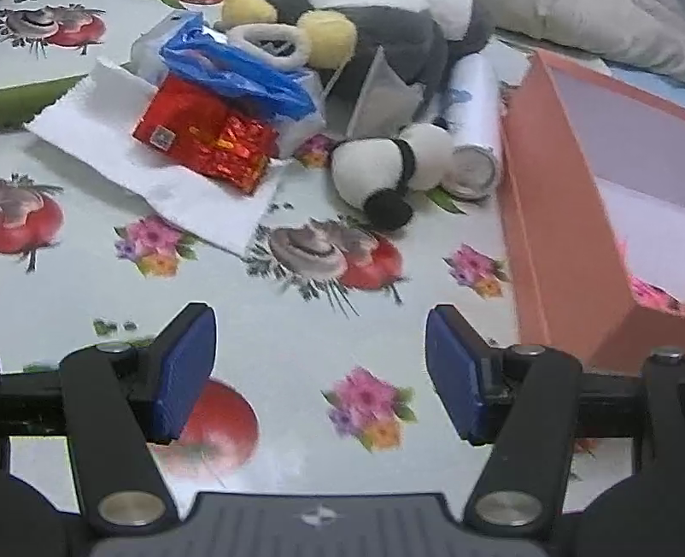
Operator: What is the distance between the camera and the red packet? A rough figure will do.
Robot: 46 centimeters or so.
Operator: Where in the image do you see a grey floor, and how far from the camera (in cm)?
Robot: I can't spot any grey floor.
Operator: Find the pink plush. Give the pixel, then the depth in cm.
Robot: This photo doesn't show any pink plush.
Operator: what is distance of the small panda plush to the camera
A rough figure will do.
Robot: It's roughly 49 centimeters from the lens.
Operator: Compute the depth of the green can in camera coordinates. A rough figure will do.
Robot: No green can in view, so I can't say.
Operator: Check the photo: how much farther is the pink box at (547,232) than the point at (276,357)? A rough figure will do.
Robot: Close to 8 centimeters.
